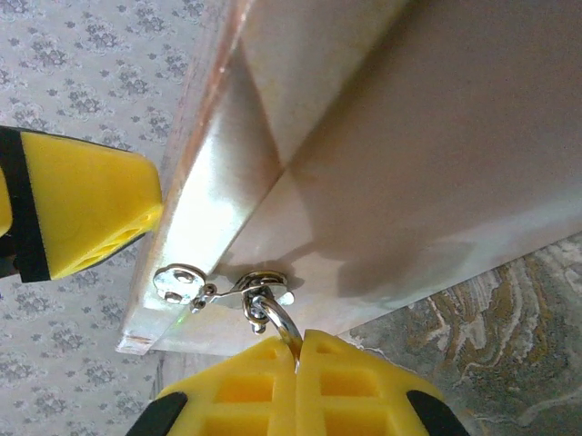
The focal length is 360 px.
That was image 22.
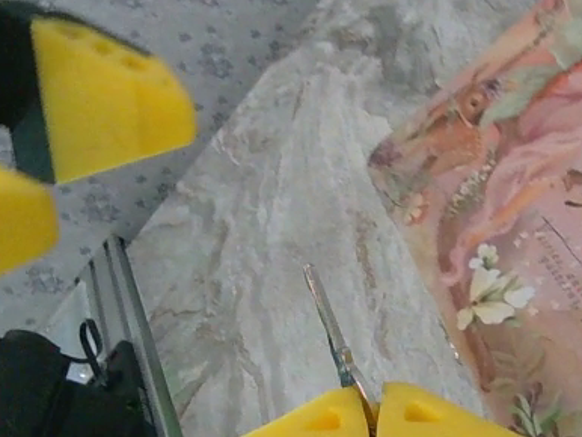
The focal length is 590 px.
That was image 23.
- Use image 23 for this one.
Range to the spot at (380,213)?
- 16.7 in.
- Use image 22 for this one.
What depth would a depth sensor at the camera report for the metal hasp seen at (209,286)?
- 3.7 in.
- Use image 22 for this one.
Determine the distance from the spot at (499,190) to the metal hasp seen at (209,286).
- 2.8 in.
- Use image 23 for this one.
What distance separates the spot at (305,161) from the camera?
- 21.0 in.
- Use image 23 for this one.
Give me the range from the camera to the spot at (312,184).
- 19.9 in.
